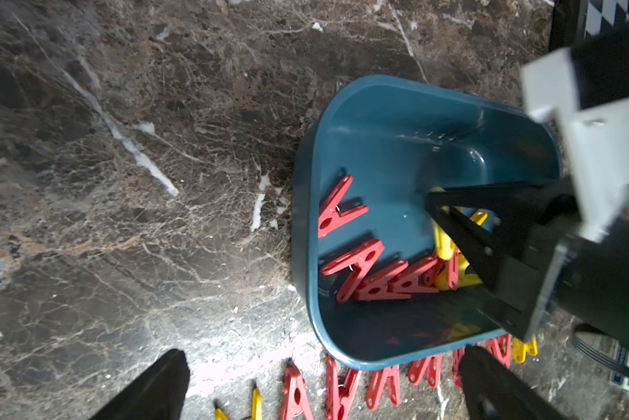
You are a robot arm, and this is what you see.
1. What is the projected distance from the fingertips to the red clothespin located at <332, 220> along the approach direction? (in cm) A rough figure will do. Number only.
12
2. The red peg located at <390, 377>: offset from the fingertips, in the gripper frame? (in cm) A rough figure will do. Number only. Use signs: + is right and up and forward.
[6, -15, 9]
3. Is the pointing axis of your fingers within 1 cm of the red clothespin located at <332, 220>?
no
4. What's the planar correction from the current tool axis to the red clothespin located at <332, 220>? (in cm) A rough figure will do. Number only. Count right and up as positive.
[1, -2]
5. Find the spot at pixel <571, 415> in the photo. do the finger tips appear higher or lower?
higher
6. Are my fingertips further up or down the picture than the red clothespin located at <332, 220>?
down
